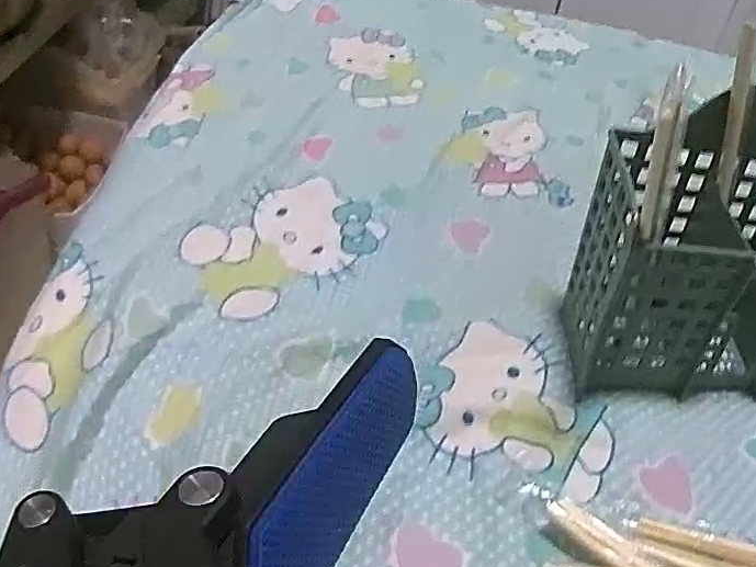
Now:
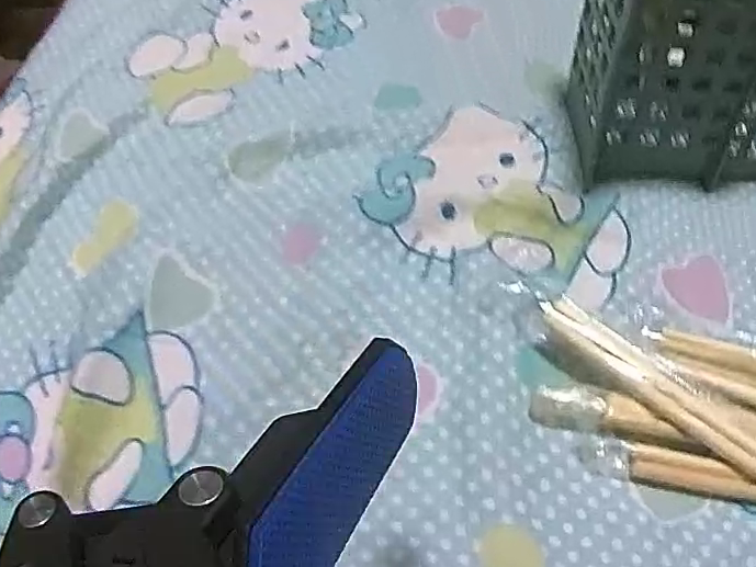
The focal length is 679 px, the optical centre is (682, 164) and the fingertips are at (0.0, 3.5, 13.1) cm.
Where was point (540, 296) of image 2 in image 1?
[543, 492]
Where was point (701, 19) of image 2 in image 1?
[677, 279]
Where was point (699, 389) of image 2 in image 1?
out of view
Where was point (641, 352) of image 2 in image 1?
[621, 538]
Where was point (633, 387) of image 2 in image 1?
[615, 565]
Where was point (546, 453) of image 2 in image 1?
out of view
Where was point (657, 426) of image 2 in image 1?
out of view
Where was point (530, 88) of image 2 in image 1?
[531, 304]
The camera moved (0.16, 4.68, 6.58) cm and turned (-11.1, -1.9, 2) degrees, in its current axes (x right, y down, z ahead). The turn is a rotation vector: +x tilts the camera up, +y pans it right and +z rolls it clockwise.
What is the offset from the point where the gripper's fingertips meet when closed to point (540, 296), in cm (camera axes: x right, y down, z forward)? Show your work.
Same point in image 1: (543, 492)
Lens distortion: too large to triangulate
Depth ≈ 24.0 cm
Right of the camera ≈ -5.2 cm
Down from the camera ≈ 4.8 cm
From the fingertips = (right, down, depth) - fingertips = (-5.2, 4.8, 24.0) - (0.0, 3.5, 13.1) = (-5.2, 1.3, 10.9) cm
Between the fingers? no
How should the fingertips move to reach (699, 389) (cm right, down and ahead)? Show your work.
Same point in image 1: out of view, so can't triangulate
Depth ≈ 22.5 cm
Right of the camera ≈ 0.6 cm
Down from the camera ≈ 7.8 cm
From the fingertips = (right, down, depth) - fingertips = (0.6, 7.8, 22.5) - (0.0, 3.5, 13.1) = (0.6, 4.3, 9.4) cm
Between the fingers? no
